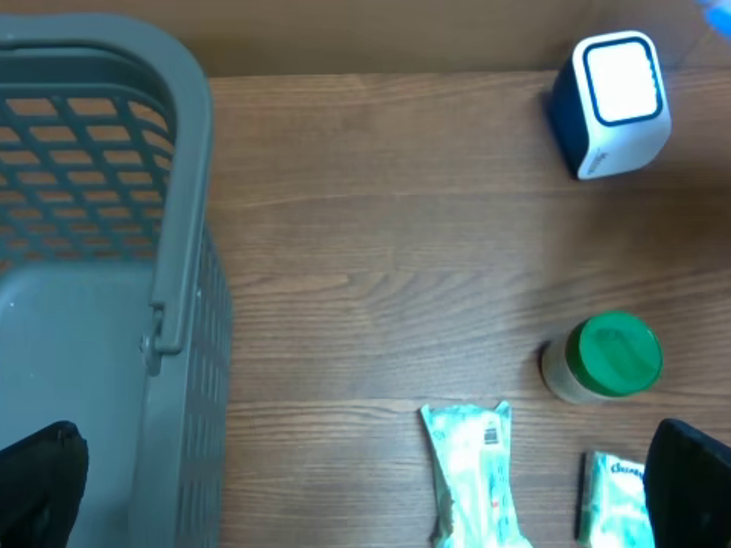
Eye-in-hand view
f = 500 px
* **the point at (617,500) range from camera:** 40.8cm
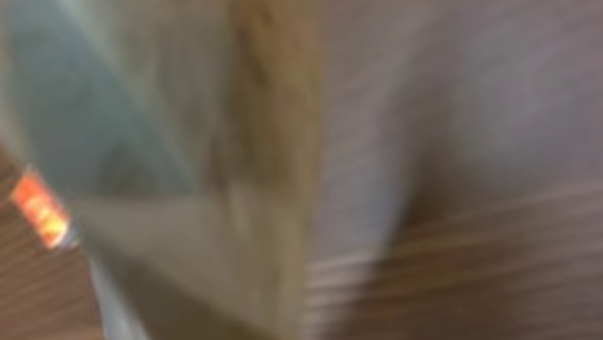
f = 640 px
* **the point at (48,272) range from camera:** 40.3cm
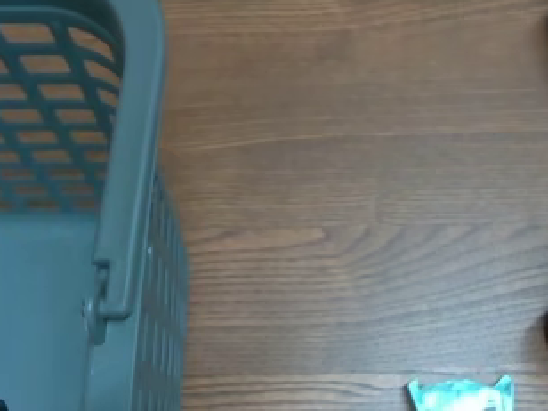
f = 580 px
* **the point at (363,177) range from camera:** 51.3cm
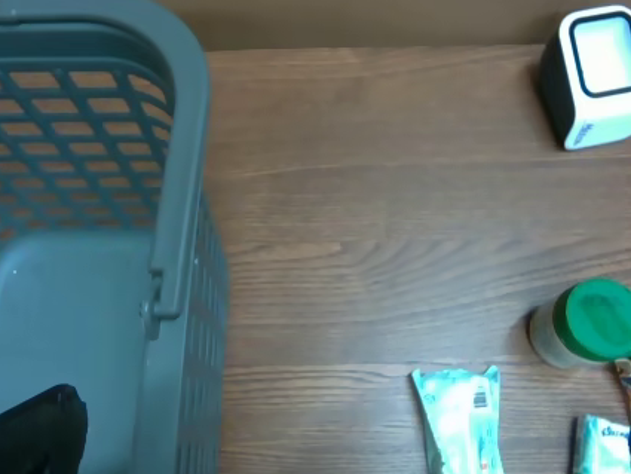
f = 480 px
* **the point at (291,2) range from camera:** 54.3cm
